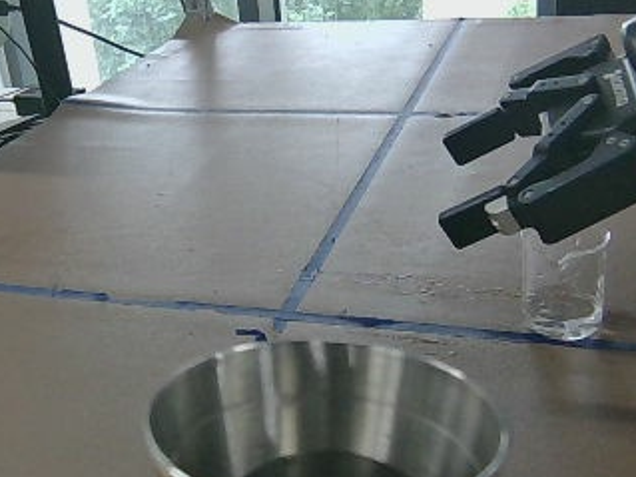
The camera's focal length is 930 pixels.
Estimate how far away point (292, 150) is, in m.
0.878
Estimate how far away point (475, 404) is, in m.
0.192
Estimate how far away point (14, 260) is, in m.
0.723
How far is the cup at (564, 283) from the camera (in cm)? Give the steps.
Real size ≈ 4.5 cm
Opposite edges: (522, 285), (604, 282)
Apparent size = √((604 − 522)² + (285 − 282)²) = 82 px
Distance = focal length × real size ÷ apparent size = 930 × 4.5 ÷ 82 = 51.0 cm
